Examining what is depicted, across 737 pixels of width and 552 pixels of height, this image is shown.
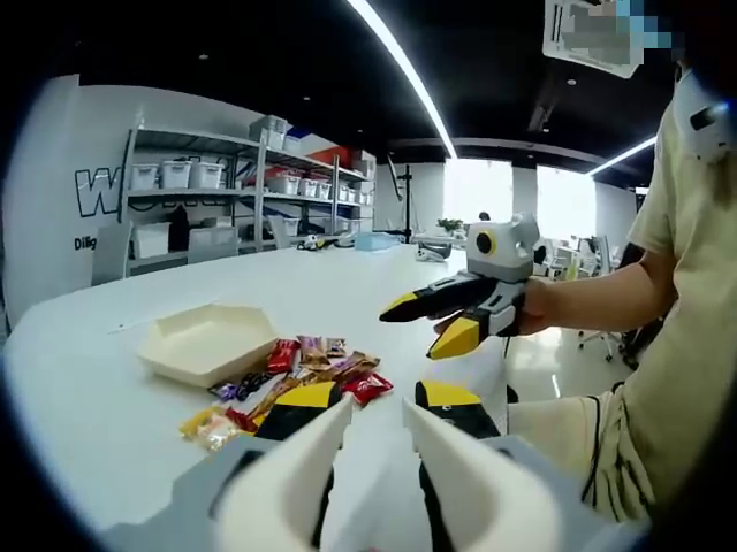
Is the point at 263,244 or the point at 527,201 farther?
the point at 527,201

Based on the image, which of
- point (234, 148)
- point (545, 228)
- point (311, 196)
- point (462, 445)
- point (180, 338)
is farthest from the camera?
point (545, 228)

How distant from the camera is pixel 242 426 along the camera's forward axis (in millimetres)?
149

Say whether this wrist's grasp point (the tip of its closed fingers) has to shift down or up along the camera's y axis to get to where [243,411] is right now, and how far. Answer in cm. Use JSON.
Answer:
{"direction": "down", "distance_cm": 6.7}

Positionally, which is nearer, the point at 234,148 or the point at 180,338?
the point at 180,338

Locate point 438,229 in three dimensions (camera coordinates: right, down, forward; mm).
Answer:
(1066, -759, 3876)

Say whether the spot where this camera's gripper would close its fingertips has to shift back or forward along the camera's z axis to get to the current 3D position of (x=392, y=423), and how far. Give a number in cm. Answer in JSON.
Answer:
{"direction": "forward", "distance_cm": 6.2}

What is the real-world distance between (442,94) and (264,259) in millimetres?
3353

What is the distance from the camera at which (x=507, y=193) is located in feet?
15.04

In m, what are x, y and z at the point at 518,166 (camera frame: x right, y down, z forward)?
(3.282, -2.471, 4.381)

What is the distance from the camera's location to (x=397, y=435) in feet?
0.57

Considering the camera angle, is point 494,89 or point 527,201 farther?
point 527,201

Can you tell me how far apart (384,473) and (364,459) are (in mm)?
20

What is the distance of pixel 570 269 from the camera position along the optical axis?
314.3 centimetres

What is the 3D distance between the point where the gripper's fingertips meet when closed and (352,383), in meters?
0.12

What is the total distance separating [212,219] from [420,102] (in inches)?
127.54

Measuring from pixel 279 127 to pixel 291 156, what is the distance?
0.45 meters

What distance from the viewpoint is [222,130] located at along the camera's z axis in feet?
7.15

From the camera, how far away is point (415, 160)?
5.26m

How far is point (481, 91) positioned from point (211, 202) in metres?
3.76

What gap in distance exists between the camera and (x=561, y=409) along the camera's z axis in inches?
8.44

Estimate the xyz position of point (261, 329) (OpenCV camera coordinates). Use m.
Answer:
(-0.165, 0.080, 0.327)

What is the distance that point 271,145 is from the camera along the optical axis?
91.46 inches

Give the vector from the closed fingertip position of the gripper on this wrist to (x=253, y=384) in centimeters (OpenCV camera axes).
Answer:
(-11.6, 5.8, 7.8)

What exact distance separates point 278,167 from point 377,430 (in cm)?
355.1

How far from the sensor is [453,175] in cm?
507.2

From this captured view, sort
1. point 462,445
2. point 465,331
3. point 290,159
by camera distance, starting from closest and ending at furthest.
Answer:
point 462,445, point 465,331, point 290,159
